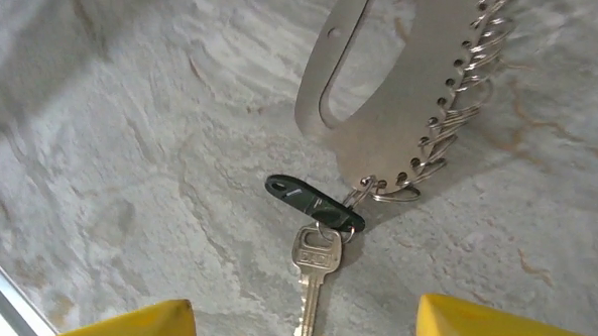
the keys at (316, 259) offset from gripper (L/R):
0.2 in to the right
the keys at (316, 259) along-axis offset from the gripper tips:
3.0 in
